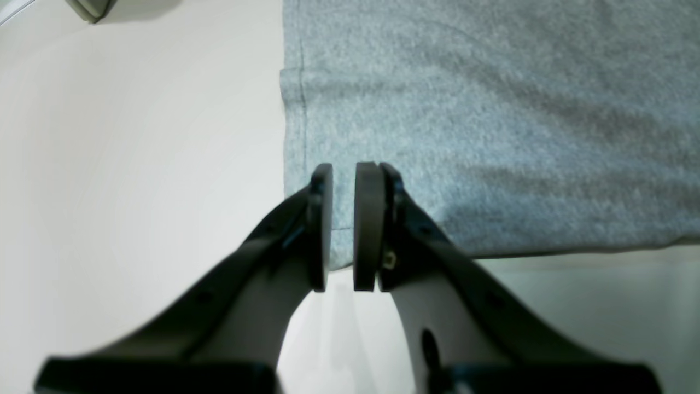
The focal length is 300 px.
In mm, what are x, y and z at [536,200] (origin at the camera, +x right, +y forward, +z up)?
(102, 168, 0)

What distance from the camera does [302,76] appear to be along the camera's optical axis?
0.227 meters

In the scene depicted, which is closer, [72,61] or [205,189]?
[205,189]

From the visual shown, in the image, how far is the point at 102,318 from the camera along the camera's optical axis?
194 millimetres

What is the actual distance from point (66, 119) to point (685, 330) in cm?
45.7

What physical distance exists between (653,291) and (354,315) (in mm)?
149

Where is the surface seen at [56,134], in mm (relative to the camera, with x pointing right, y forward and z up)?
(-269, 262, 59)

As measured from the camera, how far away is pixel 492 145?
184 millimetres

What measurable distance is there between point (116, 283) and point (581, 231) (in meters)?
0.290

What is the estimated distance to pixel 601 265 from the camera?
15.1 cm

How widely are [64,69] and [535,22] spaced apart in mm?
427

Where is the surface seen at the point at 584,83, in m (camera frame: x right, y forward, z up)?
(0.144, 0.185, 0.073)

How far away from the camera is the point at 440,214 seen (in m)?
0.175

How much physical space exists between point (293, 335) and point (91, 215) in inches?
7.36

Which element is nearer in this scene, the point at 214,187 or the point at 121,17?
the point at 214,187

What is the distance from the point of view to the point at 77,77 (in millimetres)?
283

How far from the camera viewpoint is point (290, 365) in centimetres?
16.3

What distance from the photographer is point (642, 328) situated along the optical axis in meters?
0.139

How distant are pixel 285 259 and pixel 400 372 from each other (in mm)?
109

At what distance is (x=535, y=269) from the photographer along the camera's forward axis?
0.156m
